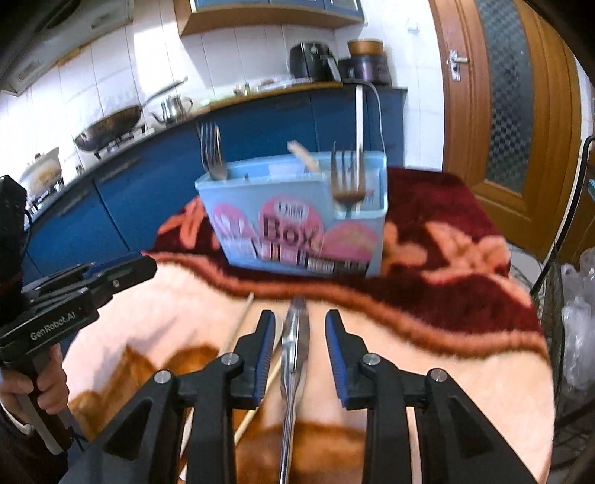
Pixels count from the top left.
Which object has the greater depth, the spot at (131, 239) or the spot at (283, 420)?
the spot at (131, 239)
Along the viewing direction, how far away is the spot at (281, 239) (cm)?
22.2 centimetres
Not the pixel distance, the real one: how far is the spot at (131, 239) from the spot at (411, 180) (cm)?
81.8 centimetres
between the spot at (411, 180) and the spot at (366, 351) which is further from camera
the spot at (411, 180)
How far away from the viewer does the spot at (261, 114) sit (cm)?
69.1 centimetres
